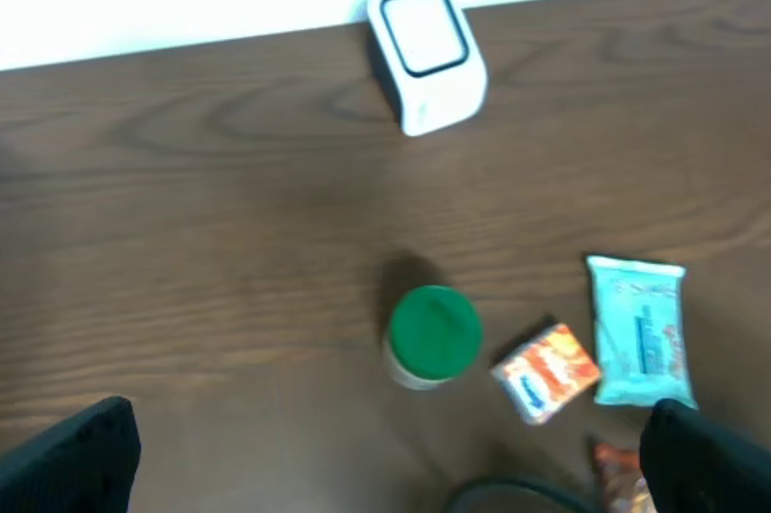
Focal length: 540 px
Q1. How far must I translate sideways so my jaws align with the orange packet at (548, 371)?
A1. 13.2 cm right

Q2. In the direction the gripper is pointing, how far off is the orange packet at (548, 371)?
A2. 27.2 cm

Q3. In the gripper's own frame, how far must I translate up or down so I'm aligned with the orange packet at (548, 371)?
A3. 21.5 cm down

